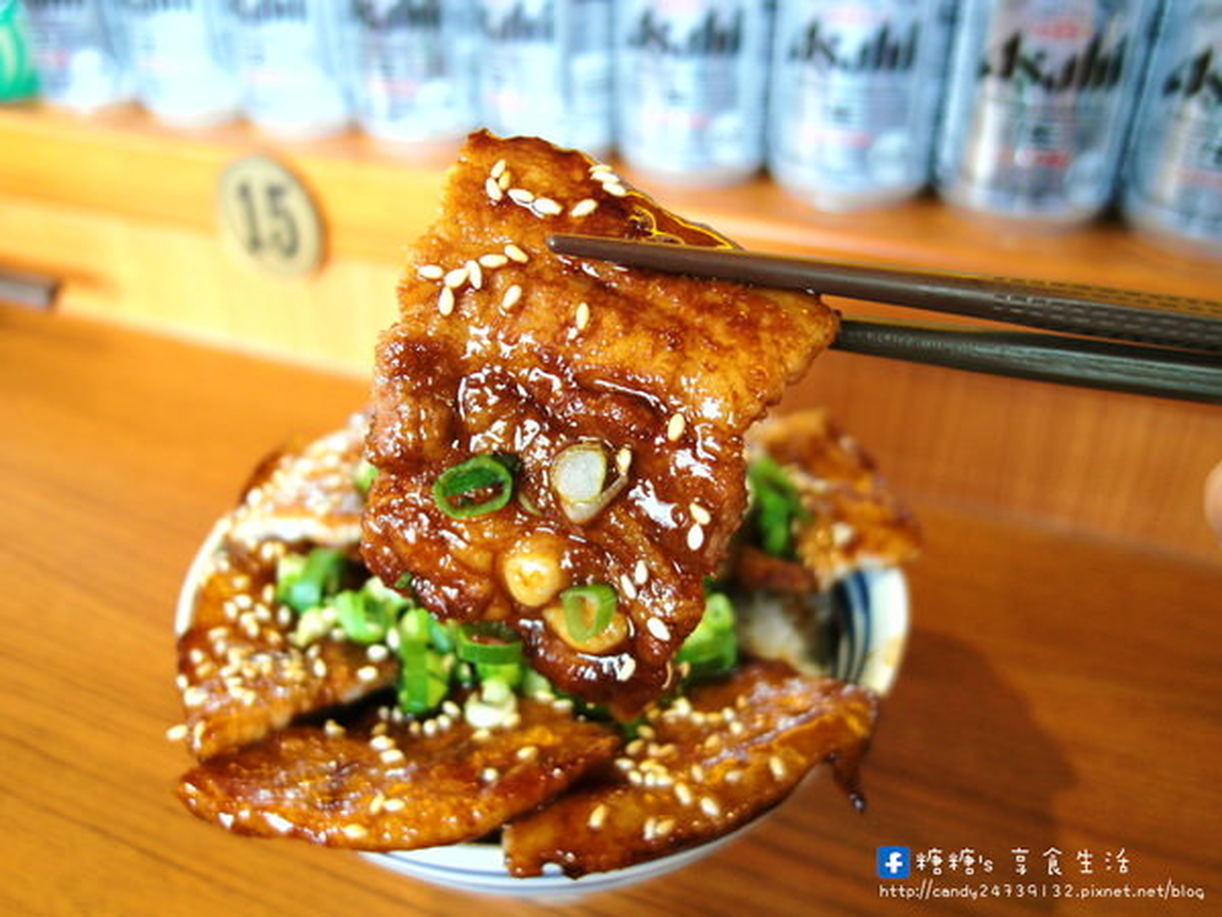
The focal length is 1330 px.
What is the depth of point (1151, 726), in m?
0.320
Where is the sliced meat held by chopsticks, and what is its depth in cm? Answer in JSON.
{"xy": [567, 418], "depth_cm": 24.8}
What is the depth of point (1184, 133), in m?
0.337
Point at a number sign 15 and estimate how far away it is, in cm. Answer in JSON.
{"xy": [269, 217], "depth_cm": 44.8}
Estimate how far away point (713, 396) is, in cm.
23.9
